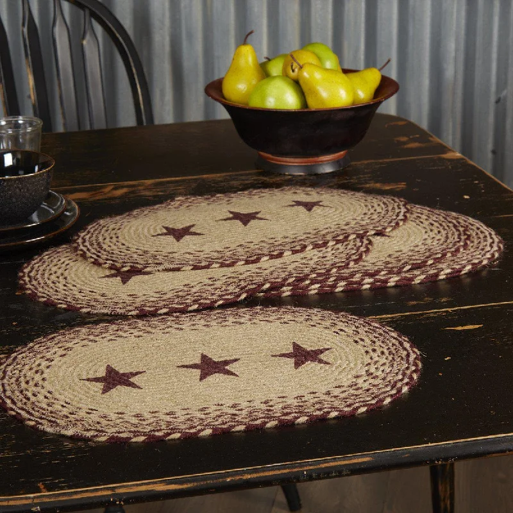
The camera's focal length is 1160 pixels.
depth from camera for the braided jute placemat at (x=170, y=286)
Report lengths in feet.
=> 4.3
From the camera, how far is the spot at (x=7, y=324)? Report lengths in feet.
=> 4.2
Checking: how far is the spot at (x=7, y=324) from the bowl foot at (x=302, y=163)? Report lengths in feet.
=> 1.9
What's the depth of the bowl foot in this frame? Report lengths in feet.
=> 5.5
